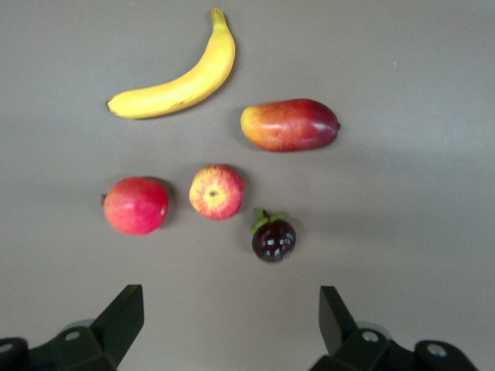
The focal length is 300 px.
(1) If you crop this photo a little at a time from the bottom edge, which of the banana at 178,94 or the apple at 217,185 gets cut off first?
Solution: The apple
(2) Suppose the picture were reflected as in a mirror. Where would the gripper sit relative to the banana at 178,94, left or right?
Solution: Left
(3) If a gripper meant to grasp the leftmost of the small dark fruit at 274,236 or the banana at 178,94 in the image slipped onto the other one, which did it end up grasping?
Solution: The small dark fruit
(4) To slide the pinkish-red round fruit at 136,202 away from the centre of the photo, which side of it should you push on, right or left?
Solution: Right
